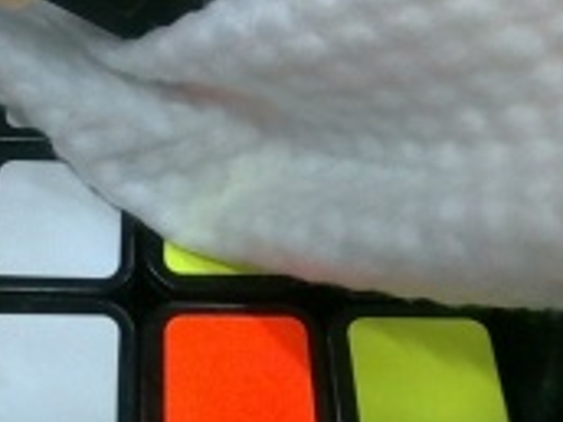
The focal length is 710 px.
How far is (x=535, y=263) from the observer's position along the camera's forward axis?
3.03 inches

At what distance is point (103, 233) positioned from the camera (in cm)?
7.9

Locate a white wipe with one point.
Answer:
(489, 89)

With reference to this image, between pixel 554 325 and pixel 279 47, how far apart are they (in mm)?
39

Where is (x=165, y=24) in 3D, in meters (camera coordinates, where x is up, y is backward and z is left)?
(0.023, -0.086, 0.014)

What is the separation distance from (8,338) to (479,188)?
5.1 centimetres

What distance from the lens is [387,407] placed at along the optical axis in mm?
74

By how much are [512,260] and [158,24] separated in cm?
4.8

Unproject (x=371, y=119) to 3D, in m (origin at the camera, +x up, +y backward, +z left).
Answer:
(0.010, -0.084, -0.010)

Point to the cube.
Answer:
[234,387]

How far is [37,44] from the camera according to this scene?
3.65 inches

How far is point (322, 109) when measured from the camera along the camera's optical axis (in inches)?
3.34

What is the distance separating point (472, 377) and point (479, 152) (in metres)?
0.02

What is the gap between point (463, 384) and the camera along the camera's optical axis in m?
0.08

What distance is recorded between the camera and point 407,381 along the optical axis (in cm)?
7.5

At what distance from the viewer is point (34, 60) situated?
0.09 meters
